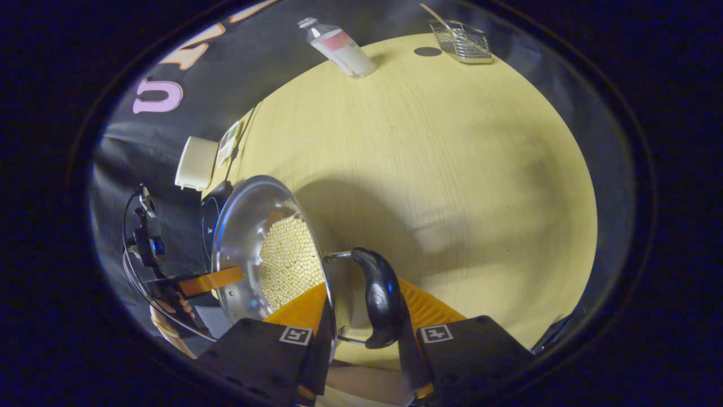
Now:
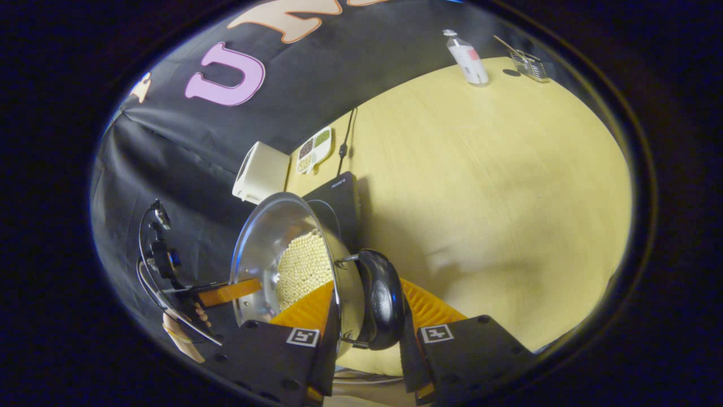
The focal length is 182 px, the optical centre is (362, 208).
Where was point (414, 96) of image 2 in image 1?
[297, 92]
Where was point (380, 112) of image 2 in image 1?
[270, 109]
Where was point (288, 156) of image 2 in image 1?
[217, 144]
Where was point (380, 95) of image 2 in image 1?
[281, 86]
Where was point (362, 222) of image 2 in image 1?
hidden
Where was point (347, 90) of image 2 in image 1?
[249, 87]
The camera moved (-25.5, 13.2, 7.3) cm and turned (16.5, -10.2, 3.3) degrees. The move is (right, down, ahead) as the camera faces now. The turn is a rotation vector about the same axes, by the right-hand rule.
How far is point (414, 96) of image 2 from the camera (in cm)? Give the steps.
Match in image 1: (297, 92)
Lens distortion: too large to triangulate
Depth by eye ≈ 39.7 cm
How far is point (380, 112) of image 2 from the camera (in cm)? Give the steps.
Match in image 1: (270, 109)
Lens distortion: too large to triangulate
Depth by eye ≈ 45.4 cm
